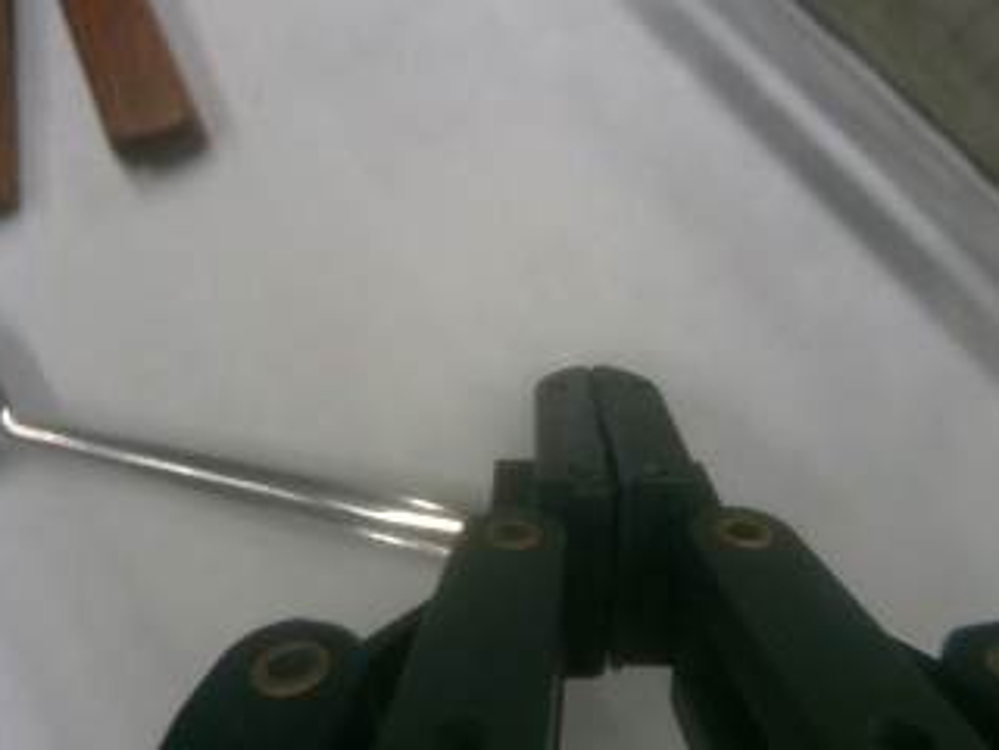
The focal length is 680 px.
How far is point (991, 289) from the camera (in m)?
0.12
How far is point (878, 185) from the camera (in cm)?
12.1
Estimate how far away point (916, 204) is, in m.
0.12
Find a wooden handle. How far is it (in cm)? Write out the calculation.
Position in the image: (148, 114)
Opposite edges: (90, 88), (170, 60)
Span in pixels = √((170 − 90)² + (88 − 60)²) = 85 px
Physical span ≈ 1.5 cm
Depth = focal length × physical span / span in pixels = 680 × 1.5 / 85 = 12.0 cm
